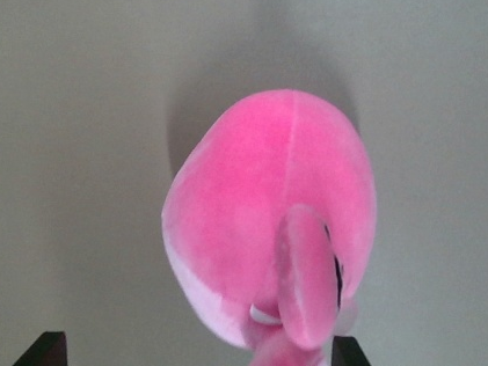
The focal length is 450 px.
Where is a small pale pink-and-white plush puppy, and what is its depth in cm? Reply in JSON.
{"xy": [269, 211], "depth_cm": 23.4}
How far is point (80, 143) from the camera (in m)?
0.39
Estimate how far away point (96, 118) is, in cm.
38.1
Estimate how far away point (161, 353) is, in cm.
44.8
